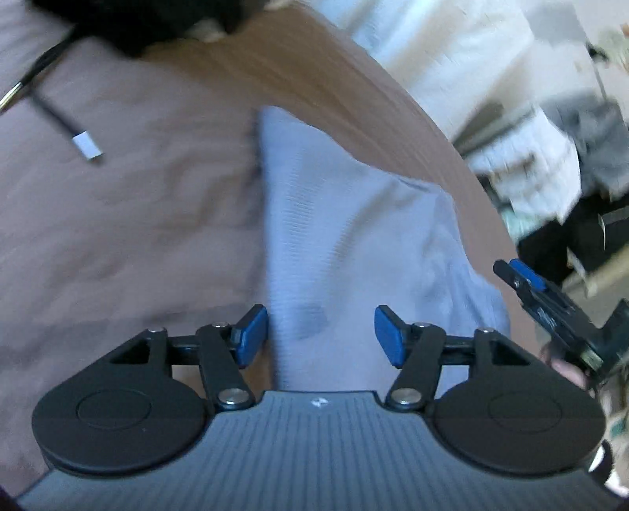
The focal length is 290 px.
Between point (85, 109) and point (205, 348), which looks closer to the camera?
point (205, 348)

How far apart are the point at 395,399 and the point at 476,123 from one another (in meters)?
1.344

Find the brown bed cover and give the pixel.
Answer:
(117, 235)

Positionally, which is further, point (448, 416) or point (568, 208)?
point (568, 208)

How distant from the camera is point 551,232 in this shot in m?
1.159

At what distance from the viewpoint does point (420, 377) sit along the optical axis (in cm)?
7.1

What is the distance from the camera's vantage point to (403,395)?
6.4 cm

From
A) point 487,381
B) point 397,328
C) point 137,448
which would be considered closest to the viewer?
point 137,448

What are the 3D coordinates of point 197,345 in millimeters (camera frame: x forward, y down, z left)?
(87, 31, 40)

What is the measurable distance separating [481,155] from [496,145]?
0.284 ft

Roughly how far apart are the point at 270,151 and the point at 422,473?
0.702 ft

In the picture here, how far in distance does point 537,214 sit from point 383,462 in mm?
1454

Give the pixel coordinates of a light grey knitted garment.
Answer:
(337,235)

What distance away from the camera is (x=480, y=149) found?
109.2 centimetres

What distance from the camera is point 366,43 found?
0.718m

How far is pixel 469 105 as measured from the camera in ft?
2.737

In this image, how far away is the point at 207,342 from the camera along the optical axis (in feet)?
0.285

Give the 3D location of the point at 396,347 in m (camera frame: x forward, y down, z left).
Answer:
(0.106, 0.037, -0.029)

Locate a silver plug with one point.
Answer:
(86,147)

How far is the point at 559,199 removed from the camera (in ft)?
3.236
